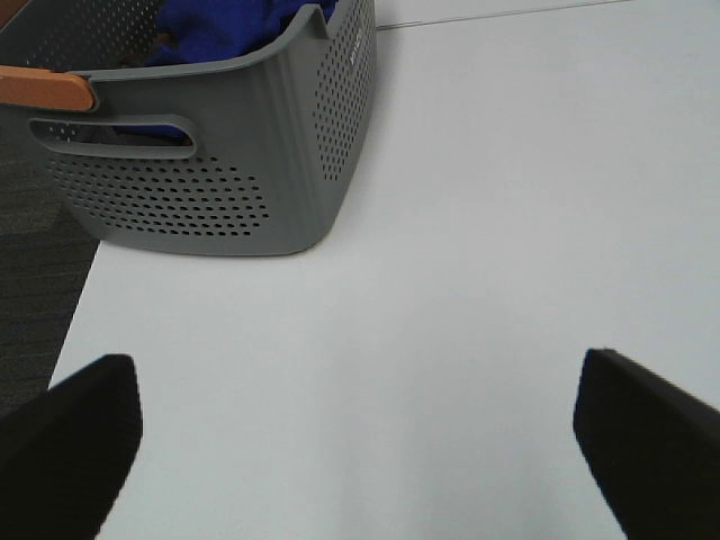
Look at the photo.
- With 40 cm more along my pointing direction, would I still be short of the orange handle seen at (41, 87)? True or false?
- false
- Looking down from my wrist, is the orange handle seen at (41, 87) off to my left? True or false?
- true
